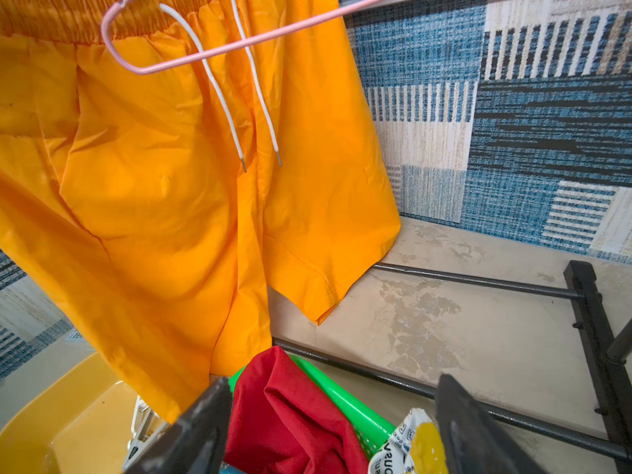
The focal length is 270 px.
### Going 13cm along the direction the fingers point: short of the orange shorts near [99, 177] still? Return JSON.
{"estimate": true}

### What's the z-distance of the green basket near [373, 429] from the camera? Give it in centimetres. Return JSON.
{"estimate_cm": 24.0}

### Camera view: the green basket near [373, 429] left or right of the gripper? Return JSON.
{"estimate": "right"}

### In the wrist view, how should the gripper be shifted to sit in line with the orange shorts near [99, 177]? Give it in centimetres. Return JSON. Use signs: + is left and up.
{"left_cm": 23.6, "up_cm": 1.9}

